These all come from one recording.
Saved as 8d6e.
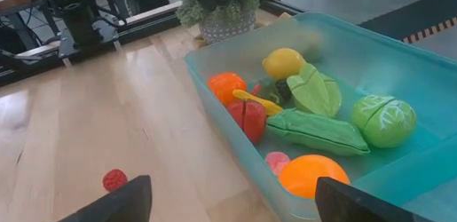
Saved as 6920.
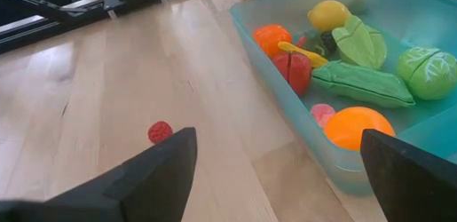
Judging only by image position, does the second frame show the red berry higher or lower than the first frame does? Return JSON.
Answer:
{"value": "higher"}
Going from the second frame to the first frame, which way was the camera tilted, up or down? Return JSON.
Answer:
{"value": "up"}
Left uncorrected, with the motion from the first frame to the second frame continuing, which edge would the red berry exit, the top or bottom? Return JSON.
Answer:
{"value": "top"}
